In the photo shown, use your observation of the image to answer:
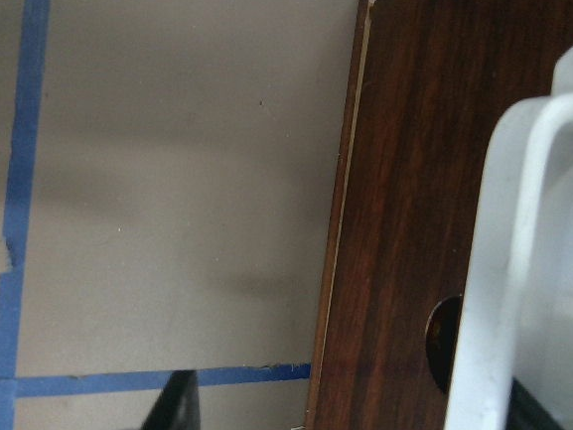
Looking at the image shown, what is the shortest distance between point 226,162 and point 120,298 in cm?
8.8

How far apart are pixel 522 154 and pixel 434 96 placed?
10.0cm

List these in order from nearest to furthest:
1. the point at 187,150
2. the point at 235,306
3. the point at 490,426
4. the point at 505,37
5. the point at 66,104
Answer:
1. the point at 490,426
2. the point at 505,37
3. the point at 66,104
4. the point at 187,150
5. the point at 235,306

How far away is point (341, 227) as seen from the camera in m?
0.26

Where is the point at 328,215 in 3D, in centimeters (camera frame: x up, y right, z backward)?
(-0.1, 2.5, -27.5)

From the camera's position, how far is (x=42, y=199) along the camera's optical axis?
0.710 feet

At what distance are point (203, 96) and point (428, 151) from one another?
0.385 ft

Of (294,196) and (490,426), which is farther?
(294,196)

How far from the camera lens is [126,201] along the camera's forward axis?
0.756 feet

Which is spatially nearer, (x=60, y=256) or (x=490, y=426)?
(x=490, y=426)

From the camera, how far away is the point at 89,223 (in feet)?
0.74

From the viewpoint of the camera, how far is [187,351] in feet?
0.83

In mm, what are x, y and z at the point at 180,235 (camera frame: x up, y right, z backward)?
(-11, -55, -243)

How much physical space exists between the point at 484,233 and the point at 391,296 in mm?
105

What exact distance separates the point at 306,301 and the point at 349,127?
10.6 cm

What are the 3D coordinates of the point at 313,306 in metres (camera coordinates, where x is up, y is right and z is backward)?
(-0.055, 0.016, -0.279)

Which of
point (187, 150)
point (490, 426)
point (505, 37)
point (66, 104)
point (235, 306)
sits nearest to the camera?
point (490, 426)

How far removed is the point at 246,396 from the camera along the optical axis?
26.9 cm

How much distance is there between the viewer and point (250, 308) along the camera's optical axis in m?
0.26

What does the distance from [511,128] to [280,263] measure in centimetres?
17.4

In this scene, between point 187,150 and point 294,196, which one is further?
point 294,196

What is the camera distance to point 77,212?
0.731 feet

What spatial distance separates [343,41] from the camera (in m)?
0.27
